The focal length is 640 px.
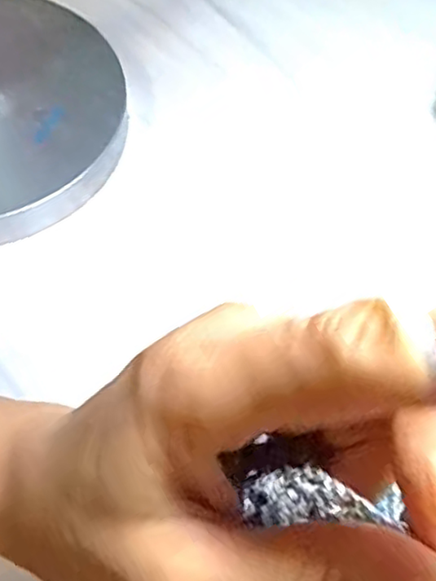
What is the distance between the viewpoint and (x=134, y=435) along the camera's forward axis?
0.398 ft

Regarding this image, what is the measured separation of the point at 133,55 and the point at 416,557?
0.360 meters

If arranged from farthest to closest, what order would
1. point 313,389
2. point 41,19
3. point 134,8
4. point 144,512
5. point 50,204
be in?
point 134,8 → point 41,19 → point 50,204 → point 144,512 → point 313,389

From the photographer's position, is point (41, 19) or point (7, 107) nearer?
point (7, 107)

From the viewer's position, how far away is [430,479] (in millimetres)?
119

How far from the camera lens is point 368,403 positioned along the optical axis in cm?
9.7

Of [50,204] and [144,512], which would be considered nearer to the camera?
[144,512]

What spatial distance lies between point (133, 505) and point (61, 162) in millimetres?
236

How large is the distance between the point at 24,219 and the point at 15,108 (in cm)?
6.7

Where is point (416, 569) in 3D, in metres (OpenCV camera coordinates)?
(0.036, 0.051, 0.117)

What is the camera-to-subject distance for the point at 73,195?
1.070ft

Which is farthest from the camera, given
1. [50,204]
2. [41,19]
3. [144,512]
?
[41,19]

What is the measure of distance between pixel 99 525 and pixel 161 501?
0.014 meters

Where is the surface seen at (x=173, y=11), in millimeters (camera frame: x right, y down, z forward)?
(-30, -186, 439)

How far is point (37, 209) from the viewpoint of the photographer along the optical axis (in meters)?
0.317

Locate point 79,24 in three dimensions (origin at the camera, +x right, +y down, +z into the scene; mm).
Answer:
(-82, -156, 382)

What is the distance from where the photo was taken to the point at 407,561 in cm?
11.8

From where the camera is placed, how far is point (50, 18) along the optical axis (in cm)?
38.1

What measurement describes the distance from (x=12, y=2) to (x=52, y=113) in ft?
0.314

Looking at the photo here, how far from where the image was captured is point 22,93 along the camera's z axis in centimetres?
34.6

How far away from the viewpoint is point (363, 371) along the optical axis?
0.095 m

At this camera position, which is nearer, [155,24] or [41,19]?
[41,19]
